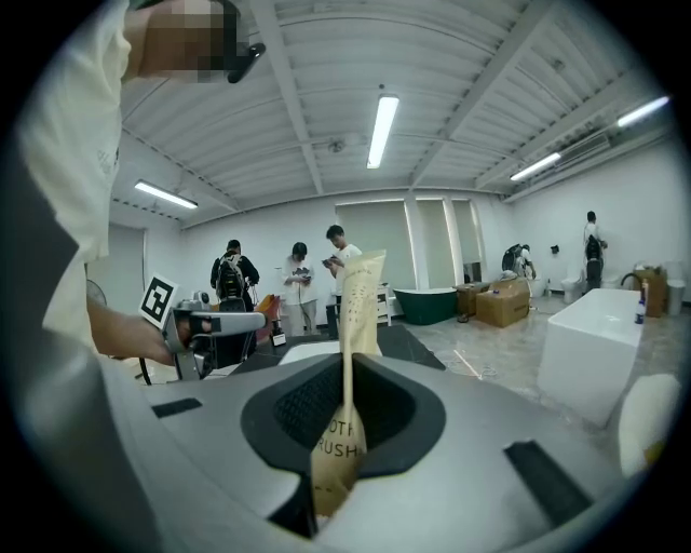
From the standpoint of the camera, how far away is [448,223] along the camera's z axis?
339.8 centimetres

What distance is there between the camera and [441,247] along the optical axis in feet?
11.19

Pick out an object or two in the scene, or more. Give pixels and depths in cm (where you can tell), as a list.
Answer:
- packet (356, 308)
- green tub (430, 304): 265.2 cm

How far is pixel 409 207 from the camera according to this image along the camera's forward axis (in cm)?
335.4

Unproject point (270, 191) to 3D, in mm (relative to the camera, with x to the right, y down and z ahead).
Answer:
(-1621, -1713, 3079)

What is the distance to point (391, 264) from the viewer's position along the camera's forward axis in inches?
135.09

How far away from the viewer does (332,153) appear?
2219mm

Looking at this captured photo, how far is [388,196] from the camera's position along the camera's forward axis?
133.46 inches

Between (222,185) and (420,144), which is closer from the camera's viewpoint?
(420,144)

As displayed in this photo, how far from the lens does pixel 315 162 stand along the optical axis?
2.24 meters

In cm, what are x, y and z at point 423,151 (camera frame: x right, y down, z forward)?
(131.3, -204.3, 223.3)

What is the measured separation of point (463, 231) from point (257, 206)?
485.9cm

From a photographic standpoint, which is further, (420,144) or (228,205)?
(228,205)

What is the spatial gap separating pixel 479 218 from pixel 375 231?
275.5 centimetres

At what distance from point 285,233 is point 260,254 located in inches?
28.54

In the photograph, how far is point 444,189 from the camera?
131.52 inches

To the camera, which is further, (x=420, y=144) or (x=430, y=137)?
(x=420, y=144)

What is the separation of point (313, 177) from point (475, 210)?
3869mm
